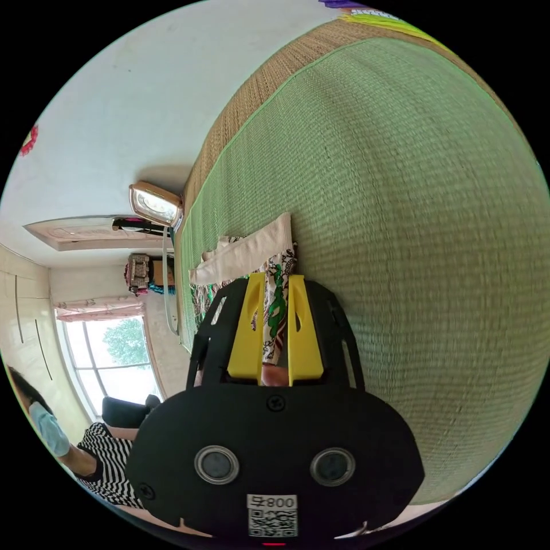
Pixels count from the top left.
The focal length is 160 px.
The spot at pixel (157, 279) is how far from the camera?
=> Roughly 92.0 in
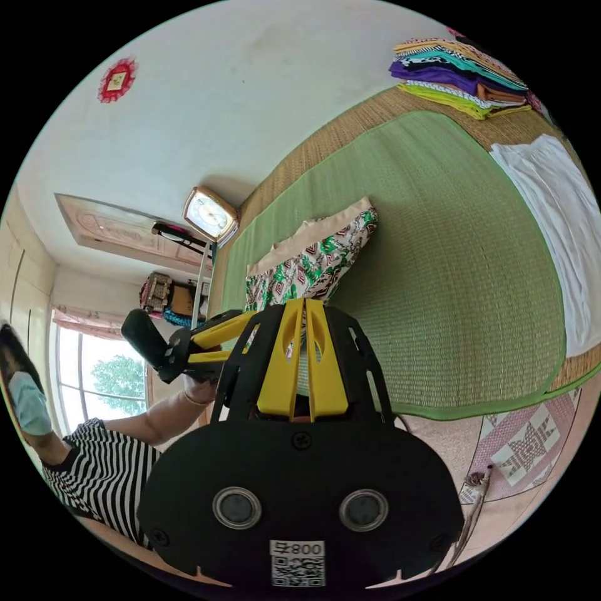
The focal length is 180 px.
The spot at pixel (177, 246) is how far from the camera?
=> Roughly 66.2 in
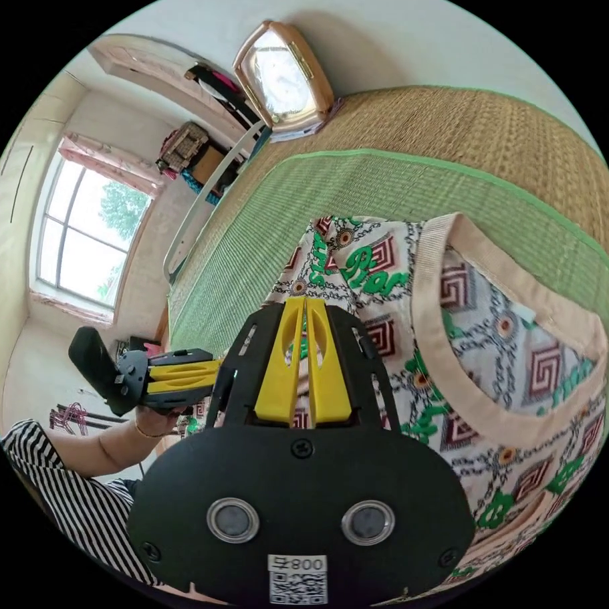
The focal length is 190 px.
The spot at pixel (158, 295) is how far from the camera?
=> Roughly 114.0 in
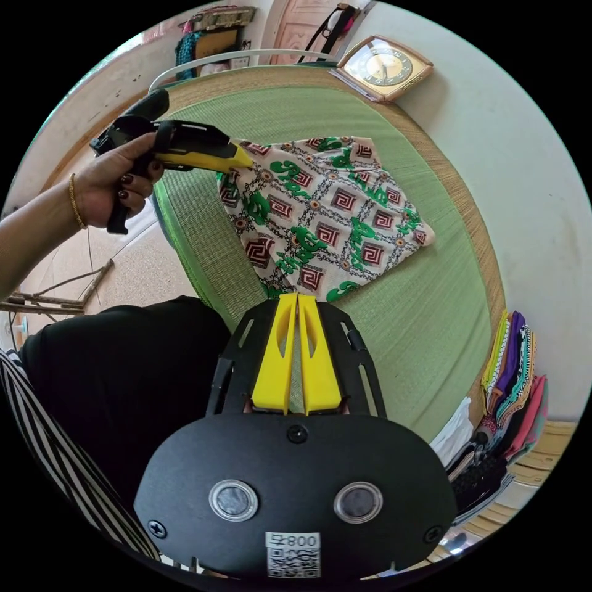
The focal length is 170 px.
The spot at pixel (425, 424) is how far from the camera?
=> Roughly 13.6 in
